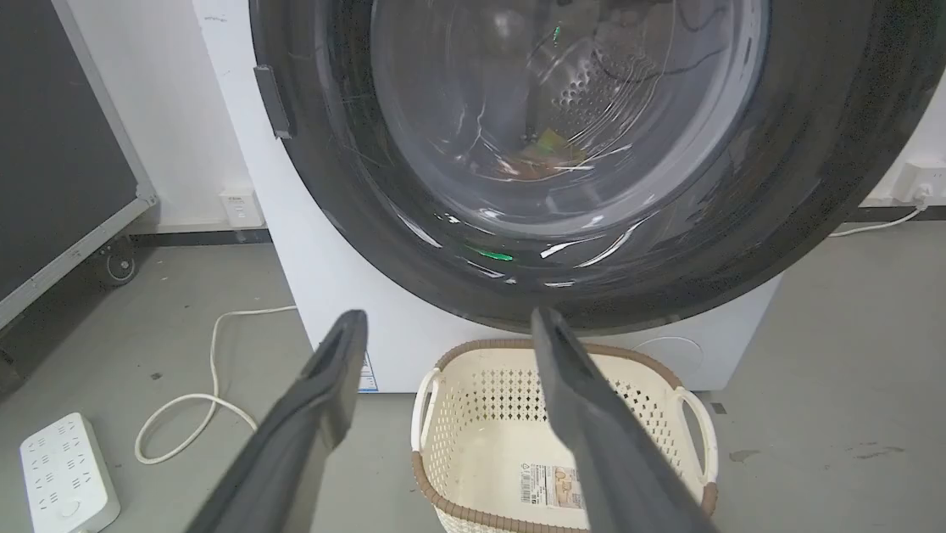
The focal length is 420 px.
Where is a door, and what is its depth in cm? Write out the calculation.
Position in the image: (831, 169)
Edge pixels: (295, 168), (888, 168)
Apparent size = 888 − 295 = 593 px
Real size ≈ 51.4 cm
Depth = focal length × real size / apparent size = 420 × 51.4 / 593 = 36.4 cm
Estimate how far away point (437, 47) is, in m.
0.395
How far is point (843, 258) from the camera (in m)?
0.895
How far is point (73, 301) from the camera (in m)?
1.012
